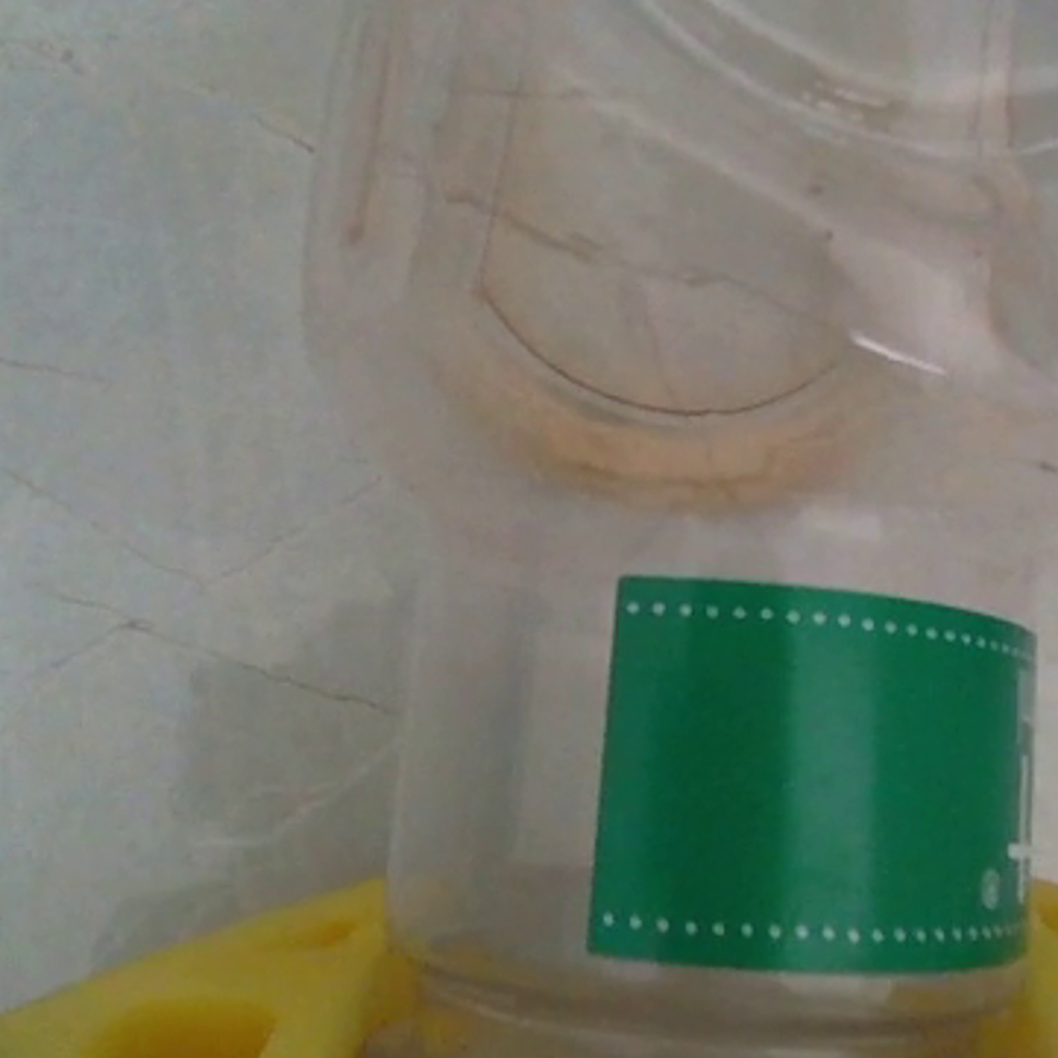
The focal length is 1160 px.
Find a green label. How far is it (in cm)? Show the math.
Pixel: (807, 778)
Edges: (803, 971), (829, 591)
Size in the image = √((829 - 803)² + (971 - 591)²) = 381 px
Physical size ≈ 2.0 cm
Distance from the camera = focal length · physical size / size in the image = 1160 · 2.0 / 381 = 6.1 cm
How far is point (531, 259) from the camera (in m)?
0.108
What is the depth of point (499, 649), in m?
0.070
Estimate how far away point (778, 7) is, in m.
0.125
